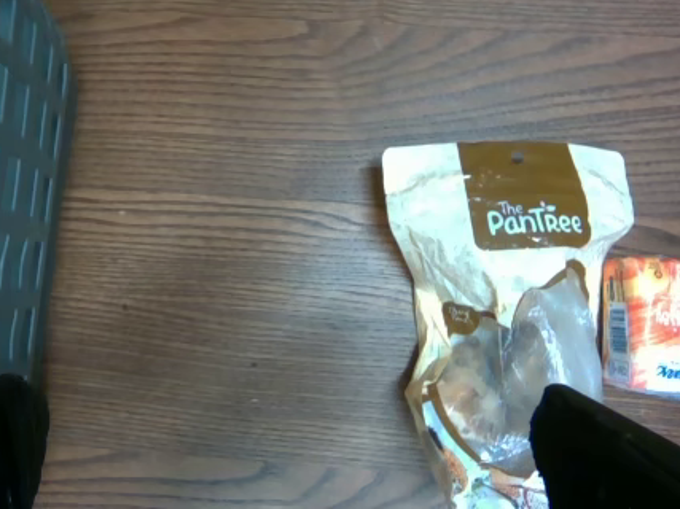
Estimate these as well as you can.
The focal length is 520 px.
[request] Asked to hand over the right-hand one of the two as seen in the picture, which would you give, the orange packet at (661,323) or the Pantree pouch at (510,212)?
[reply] the orange packet
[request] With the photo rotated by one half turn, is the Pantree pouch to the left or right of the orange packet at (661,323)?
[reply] right
